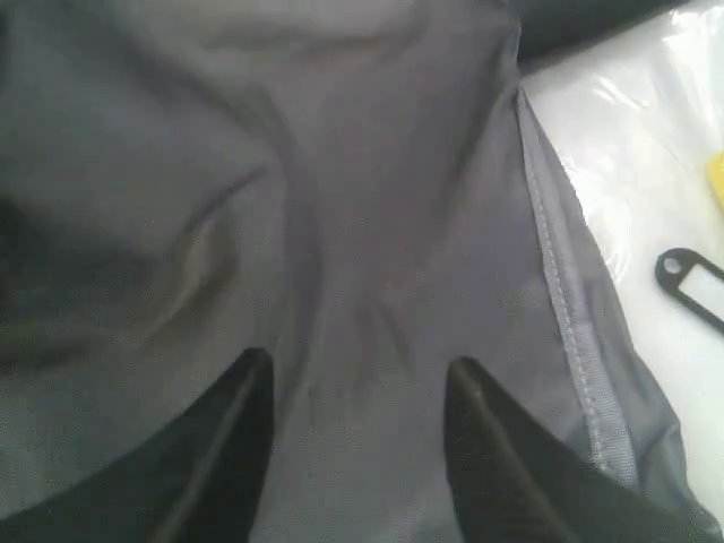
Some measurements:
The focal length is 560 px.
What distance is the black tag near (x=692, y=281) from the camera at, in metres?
0.221 m.

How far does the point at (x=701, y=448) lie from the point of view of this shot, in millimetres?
200 mm.

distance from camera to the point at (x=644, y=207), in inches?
9.7 in.

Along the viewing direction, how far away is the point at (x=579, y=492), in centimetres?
7.1 cm.

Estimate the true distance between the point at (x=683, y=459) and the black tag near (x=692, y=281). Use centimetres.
6.9 cm.

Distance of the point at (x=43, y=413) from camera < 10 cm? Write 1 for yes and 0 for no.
0

